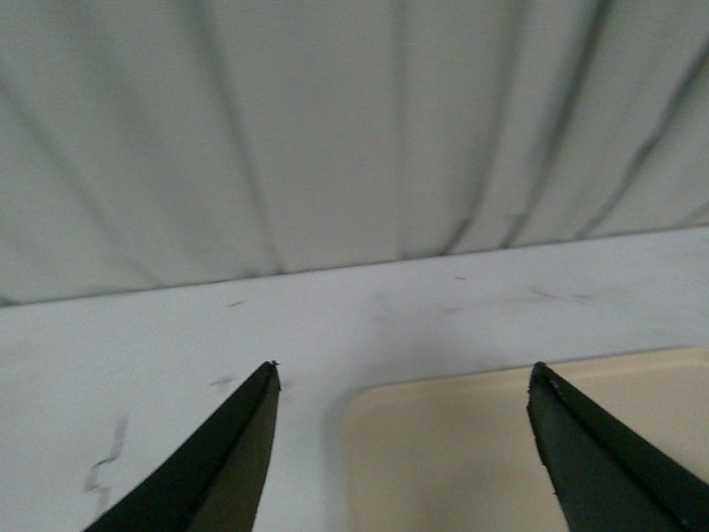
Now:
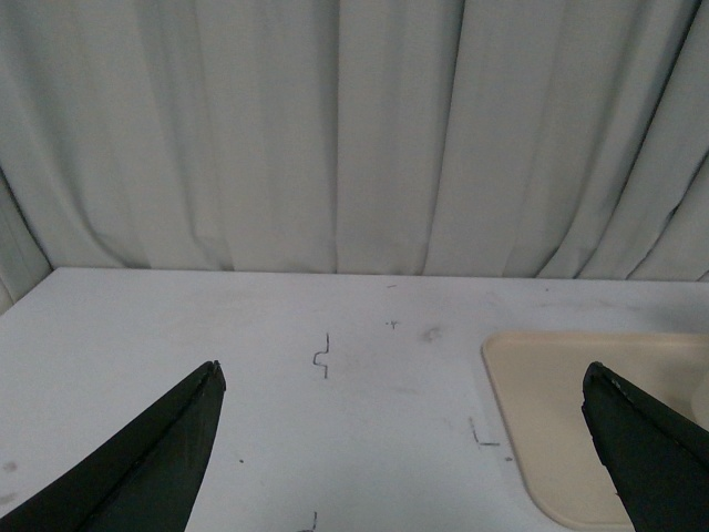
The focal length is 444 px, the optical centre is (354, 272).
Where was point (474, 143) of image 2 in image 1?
[283, 94]
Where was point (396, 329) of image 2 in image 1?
[227, 391]
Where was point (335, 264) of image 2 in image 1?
[152, 280]
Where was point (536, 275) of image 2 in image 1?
[447, 251]
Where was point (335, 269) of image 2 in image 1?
[157, 284]
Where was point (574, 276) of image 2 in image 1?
[502, 245]
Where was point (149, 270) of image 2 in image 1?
out of view
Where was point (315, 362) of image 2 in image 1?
[91, 481]
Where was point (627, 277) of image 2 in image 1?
[578, 237]
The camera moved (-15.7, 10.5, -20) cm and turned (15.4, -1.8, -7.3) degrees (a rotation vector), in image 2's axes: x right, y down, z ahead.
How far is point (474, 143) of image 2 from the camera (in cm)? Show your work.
Match in image 1: (283, 94)
Lens distortion: small
With the camera's turn undone = (283, 94) rotated by (-15.4, 1.8, 7.3) degrees = (316, 216)
Parallax in x = 316 - 474 = -158 px
Pixels from centre = 316 - 354 = -38 px
Depth = (focal length * move right - pixels from centre * move ahead) / parallax = (444 * (-15.7) - (-38) * (-20)) / (-158) = (-6970.8 - 760) / (-158) = -7730.8 / (-158) = 48.9 cm
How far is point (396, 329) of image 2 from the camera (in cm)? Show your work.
Match in image 1: (227, 391)
Lens distortion: small
With the camera's turn undone = (227, 391) rotated by (-15.4, 1.8, 7.3) degrees = (205, 511)
Parallax in x = 205 - 396 = -191 px
Pixels from centre = 205 - 354 = -149 px
Depth = (focal length * move right - pixels from centre * move ahead) / parallax = (444 * (-15.7) - (-149) * (-20)) / (-191) = (-6970.8 - 2980) / (-191) = -9950.8 / (-191) = 52.1 cm
